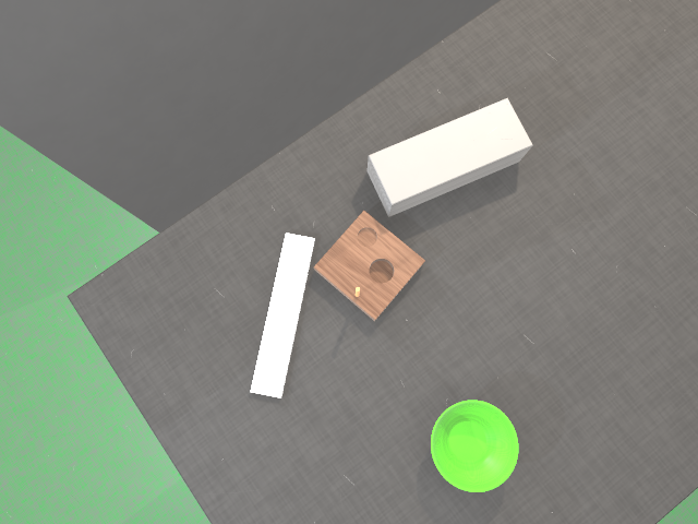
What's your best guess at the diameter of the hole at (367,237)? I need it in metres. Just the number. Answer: 0.022
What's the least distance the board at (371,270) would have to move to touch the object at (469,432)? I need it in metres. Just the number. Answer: 0.112
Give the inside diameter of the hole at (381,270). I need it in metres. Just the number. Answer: 0.027
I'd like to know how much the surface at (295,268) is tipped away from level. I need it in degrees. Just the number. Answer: 0
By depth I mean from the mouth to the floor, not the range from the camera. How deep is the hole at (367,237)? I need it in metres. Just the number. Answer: 0.004
